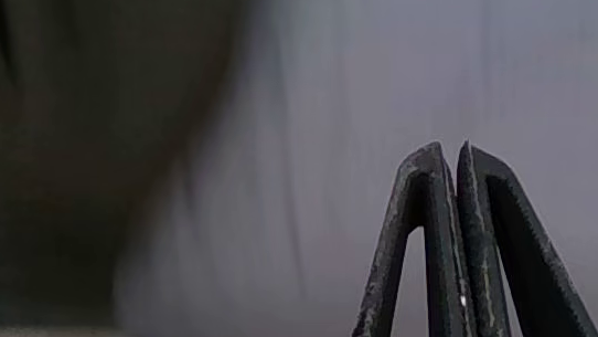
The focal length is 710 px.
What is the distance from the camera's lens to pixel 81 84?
1.123 feet

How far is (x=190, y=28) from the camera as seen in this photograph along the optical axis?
1.145 feet

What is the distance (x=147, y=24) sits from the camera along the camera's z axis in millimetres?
349

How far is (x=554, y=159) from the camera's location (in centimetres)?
35.6

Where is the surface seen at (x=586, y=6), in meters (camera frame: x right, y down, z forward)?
(0.154, -0.087, 0.363)

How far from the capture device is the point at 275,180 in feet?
1.24

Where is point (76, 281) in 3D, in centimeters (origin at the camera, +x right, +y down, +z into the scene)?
(-10.3, 5.3, 34.9)

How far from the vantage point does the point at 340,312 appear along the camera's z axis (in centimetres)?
37.1

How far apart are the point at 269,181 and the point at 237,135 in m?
0.03

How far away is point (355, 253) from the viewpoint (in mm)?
370

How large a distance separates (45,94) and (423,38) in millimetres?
187

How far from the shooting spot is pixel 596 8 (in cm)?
36.2

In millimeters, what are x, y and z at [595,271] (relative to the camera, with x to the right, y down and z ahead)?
(153, 53, 350)

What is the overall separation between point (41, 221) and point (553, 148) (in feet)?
0.83

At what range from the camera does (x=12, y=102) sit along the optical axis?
344 mm

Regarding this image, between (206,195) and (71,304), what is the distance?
0.269 ft

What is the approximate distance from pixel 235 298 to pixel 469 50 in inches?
7.07

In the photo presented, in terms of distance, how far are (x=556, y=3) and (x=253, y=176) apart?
186 mm
